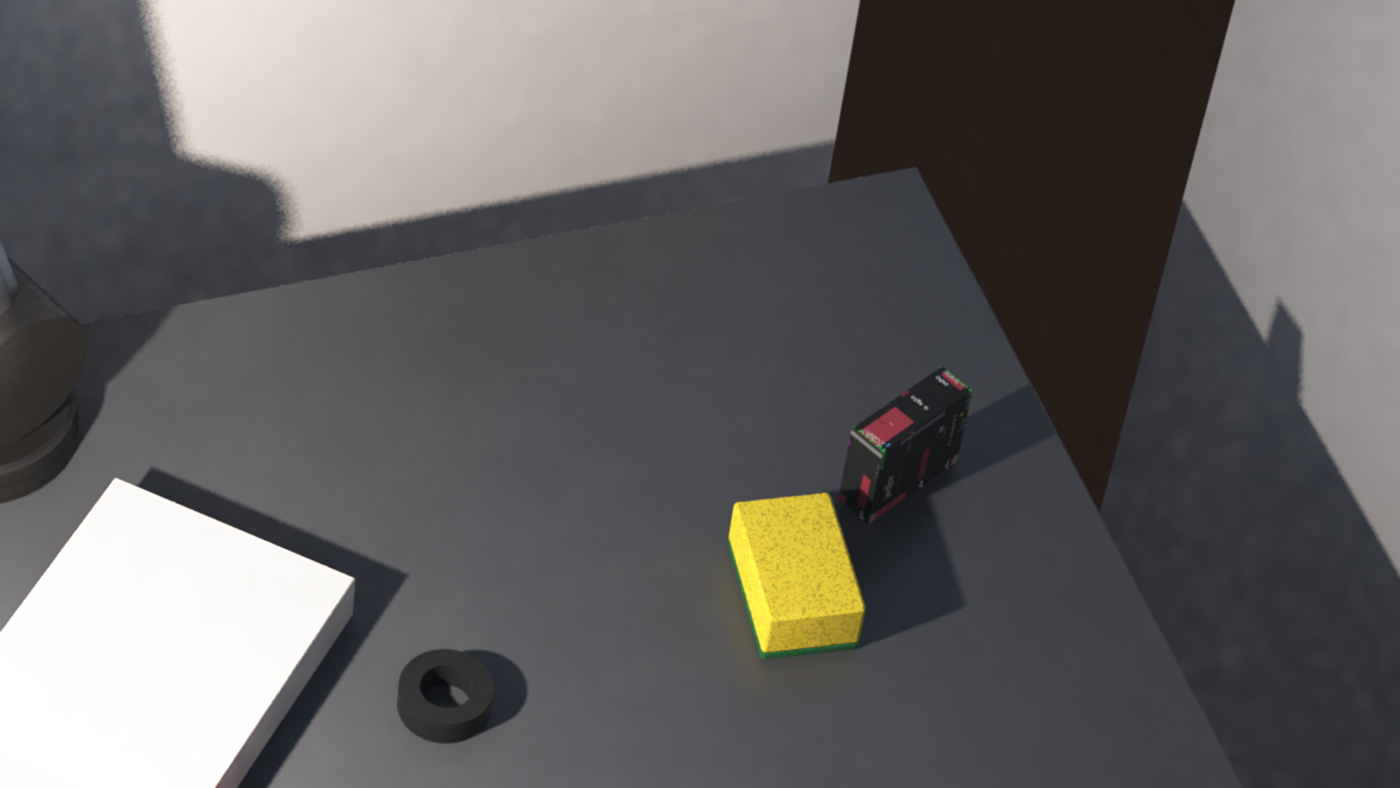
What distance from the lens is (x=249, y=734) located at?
2.524 metres

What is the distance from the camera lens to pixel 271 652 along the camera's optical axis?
8.416 feet

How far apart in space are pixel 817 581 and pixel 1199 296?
22.43 inches

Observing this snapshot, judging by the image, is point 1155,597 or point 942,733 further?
point 1155,597

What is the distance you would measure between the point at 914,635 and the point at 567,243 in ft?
1.259

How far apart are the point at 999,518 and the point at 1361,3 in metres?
0.405

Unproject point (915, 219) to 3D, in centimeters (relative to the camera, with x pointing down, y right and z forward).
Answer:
(-11.7, 14.5, 290.9)

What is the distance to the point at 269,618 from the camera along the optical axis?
2582 millimetres

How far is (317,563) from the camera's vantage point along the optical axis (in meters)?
2.614

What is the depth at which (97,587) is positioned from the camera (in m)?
2.584

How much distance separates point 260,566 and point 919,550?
1.369 ft

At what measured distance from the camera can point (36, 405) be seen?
8.643ft

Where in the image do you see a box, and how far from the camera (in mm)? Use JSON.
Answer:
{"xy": [904, 444], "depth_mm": 2690}

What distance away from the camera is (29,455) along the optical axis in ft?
8.690

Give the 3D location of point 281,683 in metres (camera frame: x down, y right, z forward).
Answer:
(0.171, -0.247, 2.551)

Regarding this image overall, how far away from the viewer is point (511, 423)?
2.752m

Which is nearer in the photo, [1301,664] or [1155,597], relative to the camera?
[1301,664]

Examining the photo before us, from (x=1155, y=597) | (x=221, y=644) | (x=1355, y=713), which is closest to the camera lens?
(x=221, y=644)
